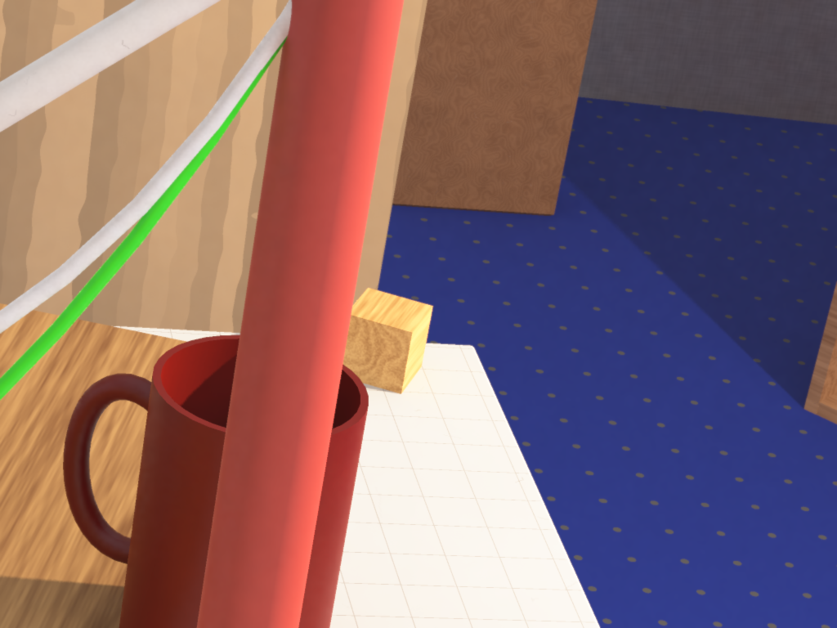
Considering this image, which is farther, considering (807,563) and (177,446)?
(807,563)

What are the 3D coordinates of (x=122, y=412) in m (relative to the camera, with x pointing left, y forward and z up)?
(0.130, 1.127, -0.043)

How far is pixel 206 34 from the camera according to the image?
140.1cm

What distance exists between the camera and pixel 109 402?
95.4cm

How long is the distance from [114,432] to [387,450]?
12.1 cm

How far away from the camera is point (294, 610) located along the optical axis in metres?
0.639

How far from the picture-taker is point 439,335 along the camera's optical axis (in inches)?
108.54

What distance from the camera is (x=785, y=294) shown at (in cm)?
300.0

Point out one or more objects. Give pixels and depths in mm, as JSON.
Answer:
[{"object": "cube", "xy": [387, 339], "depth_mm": 1177}]

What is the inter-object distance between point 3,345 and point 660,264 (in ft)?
6.284

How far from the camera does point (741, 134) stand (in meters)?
3.448

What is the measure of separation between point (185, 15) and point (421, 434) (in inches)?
23.72

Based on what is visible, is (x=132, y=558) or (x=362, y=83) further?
(x=132, y=558)

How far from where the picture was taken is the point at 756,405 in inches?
107.45

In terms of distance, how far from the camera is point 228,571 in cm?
63.0

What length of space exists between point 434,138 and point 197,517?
2.126m

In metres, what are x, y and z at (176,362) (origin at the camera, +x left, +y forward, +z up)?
(0.088, 0.941, -0.018)

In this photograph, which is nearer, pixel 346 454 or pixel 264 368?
pixel 264 368
